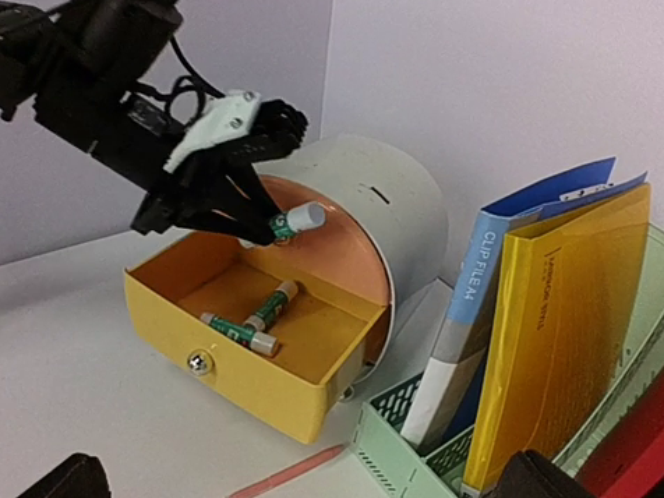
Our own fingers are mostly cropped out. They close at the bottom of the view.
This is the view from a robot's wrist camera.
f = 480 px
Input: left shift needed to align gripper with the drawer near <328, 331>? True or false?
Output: false
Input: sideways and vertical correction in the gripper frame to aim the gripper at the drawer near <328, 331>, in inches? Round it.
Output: Shift 1 in right and 8 in down.
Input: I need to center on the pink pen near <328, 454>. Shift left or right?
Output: My answer: right.
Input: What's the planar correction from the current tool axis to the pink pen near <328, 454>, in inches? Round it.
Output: Move 1 in right and 13 in down.
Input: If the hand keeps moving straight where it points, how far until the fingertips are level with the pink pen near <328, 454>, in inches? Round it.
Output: Around 10 in to go.
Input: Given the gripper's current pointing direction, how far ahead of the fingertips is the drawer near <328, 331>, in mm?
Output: About 334 mm, forward only.
